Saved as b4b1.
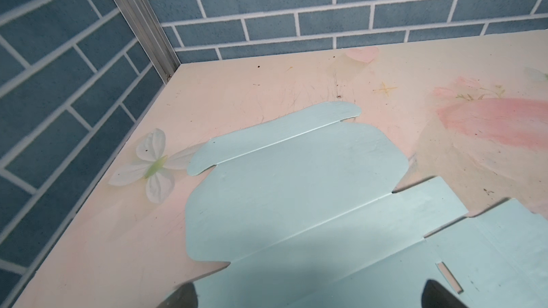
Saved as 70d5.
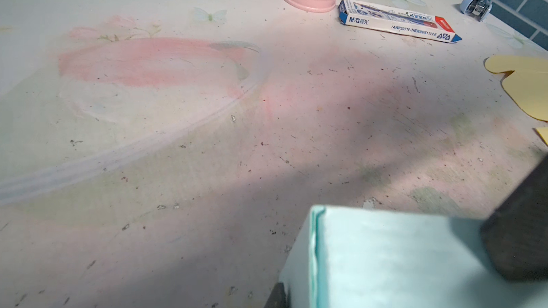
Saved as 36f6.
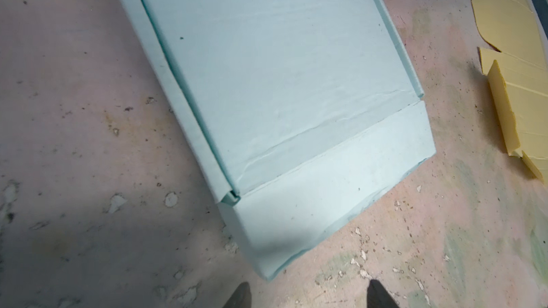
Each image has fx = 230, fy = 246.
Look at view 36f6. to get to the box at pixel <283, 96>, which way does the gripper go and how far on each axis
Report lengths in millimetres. 11 mm to the left, 62 mm up, 59 mm forward
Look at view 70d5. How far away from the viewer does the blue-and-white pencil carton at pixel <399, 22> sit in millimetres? 350 mm
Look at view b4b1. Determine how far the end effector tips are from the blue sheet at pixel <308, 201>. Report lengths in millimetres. 118 mm
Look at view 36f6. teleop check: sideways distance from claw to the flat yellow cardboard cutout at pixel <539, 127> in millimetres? 351 mm to the right
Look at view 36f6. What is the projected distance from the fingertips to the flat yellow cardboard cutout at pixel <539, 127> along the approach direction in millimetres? 259 mm
